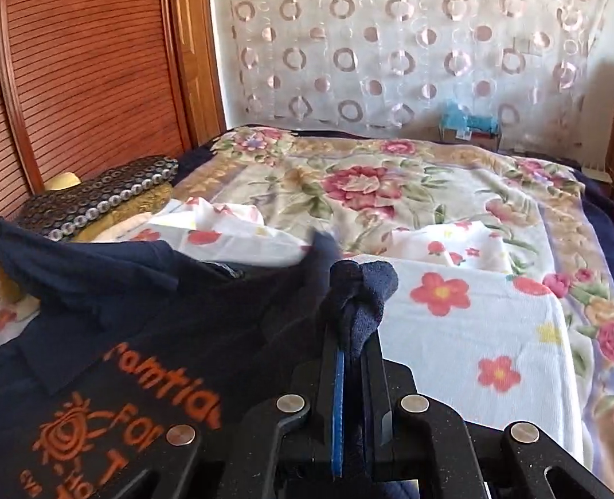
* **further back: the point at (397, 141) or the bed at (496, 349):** point at (397, 141)
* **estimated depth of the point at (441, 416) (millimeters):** 68
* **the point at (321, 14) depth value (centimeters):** 163.2
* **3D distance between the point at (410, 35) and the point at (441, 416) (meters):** 1.918
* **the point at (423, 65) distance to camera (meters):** 1.602
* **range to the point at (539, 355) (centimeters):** 20.1
